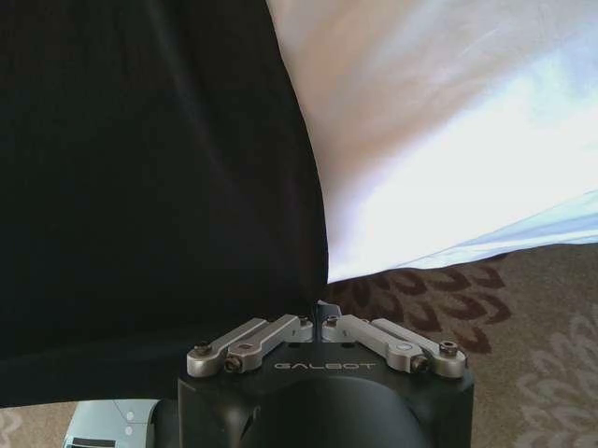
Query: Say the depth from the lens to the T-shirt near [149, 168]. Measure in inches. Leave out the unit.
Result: 9.7
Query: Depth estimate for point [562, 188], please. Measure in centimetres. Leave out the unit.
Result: 22.5
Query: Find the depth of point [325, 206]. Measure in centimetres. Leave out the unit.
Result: 26.2
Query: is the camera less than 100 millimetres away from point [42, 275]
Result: No.
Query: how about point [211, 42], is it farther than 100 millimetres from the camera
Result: Yes.
